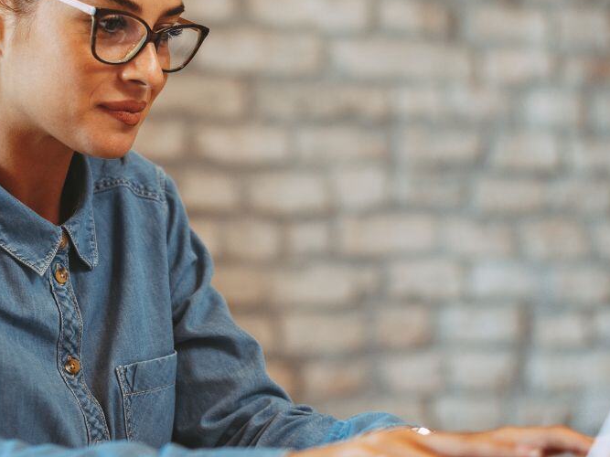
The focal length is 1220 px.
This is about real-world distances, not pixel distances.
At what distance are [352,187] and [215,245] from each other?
0.40 metres

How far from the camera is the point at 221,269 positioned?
9.56ft

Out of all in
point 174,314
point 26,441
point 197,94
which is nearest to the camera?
point 26,441

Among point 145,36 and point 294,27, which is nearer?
point 145,36

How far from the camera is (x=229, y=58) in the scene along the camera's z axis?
2930 mm

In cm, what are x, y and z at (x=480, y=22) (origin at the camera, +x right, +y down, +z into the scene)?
(47, -55, 326)

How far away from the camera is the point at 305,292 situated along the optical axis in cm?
301

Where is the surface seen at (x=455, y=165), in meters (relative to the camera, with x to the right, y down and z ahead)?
(0.40, -0.17, 3.22)

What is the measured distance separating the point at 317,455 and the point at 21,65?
67 cm

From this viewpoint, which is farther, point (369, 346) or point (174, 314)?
point (369, 346)

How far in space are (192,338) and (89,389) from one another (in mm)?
229

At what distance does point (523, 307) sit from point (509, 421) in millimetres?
305

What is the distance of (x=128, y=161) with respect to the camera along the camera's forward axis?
1655mm

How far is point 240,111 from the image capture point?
295 cm

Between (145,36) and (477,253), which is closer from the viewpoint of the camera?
(145,36)

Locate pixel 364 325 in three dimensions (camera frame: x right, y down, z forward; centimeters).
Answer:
(15, 25, 308)

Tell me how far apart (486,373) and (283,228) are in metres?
0.69

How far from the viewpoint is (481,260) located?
3.23 m

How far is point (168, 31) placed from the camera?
142cm

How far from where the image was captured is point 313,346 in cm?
301

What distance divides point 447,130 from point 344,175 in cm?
33

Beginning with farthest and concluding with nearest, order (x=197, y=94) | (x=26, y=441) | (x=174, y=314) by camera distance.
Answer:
(x=197, y=94), (x=174, y=314), (x=26, y=441)

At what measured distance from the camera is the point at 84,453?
96 centimetres
